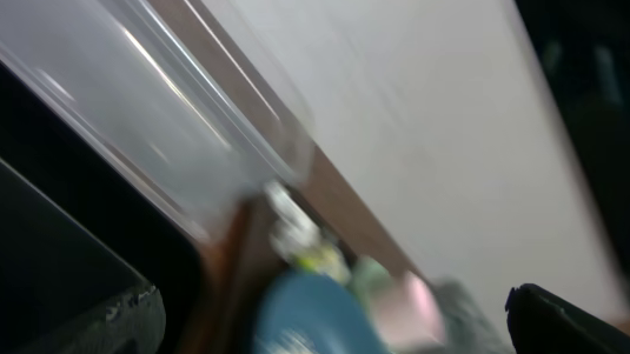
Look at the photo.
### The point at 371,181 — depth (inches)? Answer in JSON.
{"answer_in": 28.5}

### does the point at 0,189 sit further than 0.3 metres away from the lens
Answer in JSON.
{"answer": false}

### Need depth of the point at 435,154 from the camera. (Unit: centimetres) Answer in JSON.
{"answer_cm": 68.1}

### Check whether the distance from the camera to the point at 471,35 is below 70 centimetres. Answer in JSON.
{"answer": true}

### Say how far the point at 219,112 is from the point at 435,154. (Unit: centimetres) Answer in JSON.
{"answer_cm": 51.0}

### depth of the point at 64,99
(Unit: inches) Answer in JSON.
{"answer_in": 10.3}

